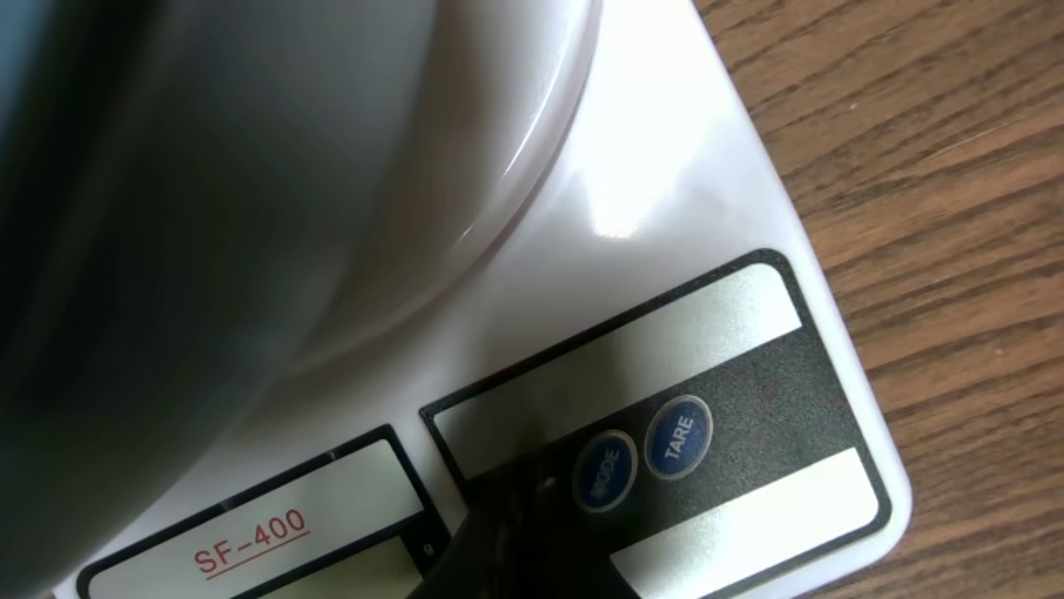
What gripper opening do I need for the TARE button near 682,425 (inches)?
0.4 inches
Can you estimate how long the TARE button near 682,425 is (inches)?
0.6 inches
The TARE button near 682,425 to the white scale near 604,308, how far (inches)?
1.0 inches
